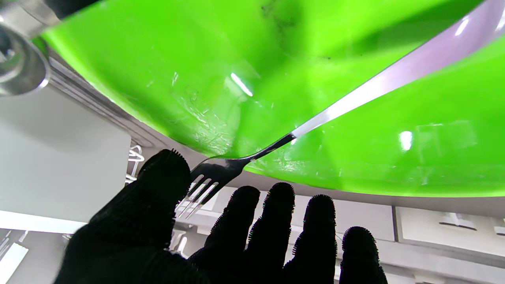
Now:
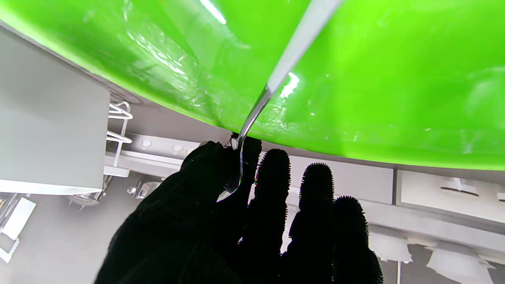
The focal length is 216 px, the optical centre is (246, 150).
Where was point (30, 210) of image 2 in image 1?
[22, 255]
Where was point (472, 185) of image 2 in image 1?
[469, 219]
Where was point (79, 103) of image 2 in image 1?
[106, 147]
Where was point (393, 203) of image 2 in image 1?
[395, 240]
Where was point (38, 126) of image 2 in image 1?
[71, 167]
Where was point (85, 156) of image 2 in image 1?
[107, 195]
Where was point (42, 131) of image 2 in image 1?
[74, 172]
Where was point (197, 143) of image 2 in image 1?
hidden
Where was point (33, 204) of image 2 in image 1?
[25, 249]
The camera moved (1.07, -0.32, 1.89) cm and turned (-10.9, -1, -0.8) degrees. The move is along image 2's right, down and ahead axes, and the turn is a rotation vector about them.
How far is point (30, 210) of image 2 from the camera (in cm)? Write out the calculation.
Match in image 1: (22, 255)
Lens distortion: too large to triangulate
Depth by eye ≈ 57.0 cm
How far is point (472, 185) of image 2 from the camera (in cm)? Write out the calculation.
Match in image 1: (469, 219)
Lens distortion: small
Without the rotation = (469, 219) rotated by (10.9, 1, 0.8) degrees = (466, 180)
Disparity in x = 466 − 472 = -6 px, too small to triangulate
Depth by eye ≈ 29.6 cm
